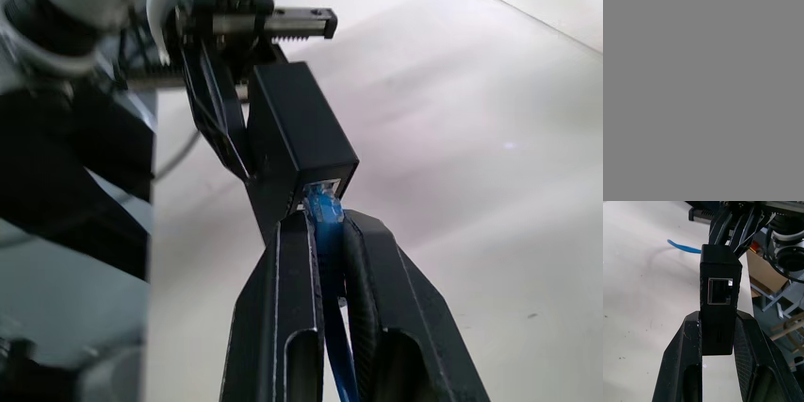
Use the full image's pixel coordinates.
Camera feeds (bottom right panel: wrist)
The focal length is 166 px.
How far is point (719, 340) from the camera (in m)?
0.094
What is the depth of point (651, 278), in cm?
26.6
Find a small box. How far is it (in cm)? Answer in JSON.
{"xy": [718, 313], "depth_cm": 8.9}
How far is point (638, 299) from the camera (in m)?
0.226
